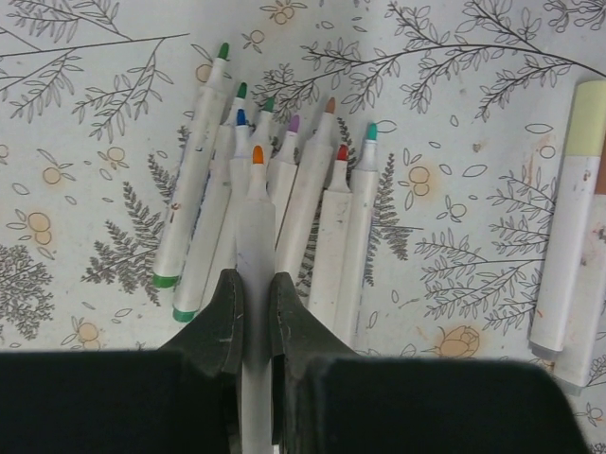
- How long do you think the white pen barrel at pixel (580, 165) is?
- 0.093 meters
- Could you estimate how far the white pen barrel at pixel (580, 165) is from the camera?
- 0.171 meters
